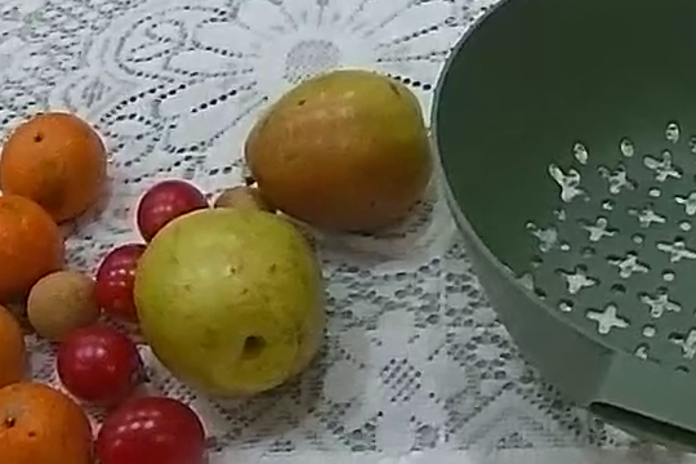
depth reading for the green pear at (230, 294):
29.8 cm
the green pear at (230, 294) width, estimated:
6.3 cm
